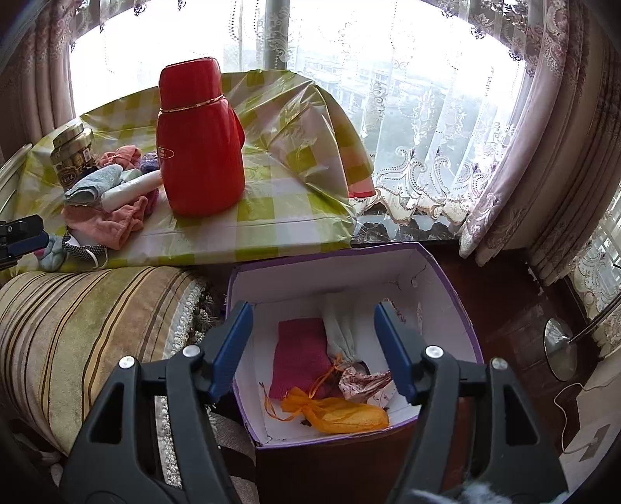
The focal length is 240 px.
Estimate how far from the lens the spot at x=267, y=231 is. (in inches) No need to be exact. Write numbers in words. Thirteen inches
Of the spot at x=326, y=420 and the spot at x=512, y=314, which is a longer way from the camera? The spot at x=512, y=314
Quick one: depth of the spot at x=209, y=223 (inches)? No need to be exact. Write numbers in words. Thirteen inches
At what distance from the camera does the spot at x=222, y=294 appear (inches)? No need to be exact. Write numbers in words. Thirteen inches
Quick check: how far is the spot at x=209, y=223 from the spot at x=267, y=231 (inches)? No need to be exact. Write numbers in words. Four inches
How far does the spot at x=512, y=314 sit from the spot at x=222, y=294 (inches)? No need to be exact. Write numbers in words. Fifty-eight inches
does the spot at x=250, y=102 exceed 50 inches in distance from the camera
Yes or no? No
